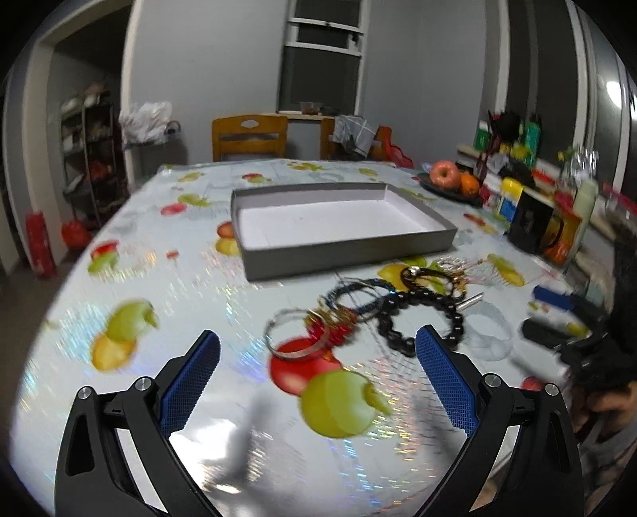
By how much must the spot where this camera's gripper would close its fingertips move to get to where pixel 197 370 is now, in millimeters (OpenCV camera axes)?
(-48, 8, -48)

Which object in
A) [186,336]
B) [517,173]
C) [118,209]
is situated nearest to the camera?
[186,336]

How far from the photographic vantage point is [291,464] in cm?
10.7

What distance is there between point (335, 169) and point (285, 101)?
97.7 centimetres

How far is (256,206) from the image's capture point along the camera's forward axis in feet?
1.283

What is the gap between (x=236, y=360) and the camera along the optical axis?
6.50 inches

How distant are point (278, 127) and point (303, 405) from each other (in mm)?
1325

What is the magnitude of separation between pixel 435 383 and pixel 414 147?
1.668 metres

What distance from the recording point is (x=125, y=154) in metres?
1.036

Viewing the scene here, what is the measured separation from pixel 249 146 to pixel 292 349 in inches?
50.40

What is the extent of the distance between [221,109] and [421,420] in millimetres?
1526

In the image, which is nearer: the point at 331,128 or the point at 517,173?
the point at 517,173

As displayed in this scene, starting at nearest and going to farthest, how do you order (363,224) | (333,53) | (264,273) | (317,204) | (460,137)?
(264,273) < (363,224) < (317,204) < (460,137) < (333,53)

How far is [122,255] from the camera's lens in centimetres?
25.3

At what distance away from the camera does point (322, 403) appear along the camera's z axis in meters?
0.144

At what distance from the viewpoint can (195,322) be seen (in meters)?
0.189

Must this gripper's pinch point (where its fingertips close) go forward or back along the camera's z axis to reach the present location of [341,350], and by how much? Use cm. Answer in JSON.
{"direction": "forward", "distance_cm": 5.3}

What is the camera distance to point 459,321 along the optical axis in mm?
198

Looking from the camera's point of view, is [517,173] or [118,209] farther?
[118,209]

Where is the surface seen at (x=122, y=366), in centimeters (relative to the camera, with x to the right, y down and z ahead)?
(-15.8, 8.3, 13.6)

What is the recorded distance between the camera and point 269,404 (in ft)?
0.460

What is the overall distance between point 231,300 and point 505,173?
780 mm

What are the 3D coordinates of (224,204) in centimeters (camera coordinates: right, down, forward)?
(-16.7, -10.4, 40.3)

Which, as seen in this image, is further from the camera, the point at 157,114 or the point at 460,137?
the point at 460,137

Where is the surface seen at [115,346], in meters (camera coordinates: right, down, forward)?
(-0.177, 0.072, 0.149)

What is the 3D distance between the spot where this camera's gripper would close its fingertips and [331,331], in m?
0.059

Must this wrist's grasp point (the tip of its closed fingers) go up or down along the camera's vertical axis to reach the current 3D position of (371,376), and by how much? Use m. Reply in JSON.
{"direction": "down", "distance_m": 0.049}
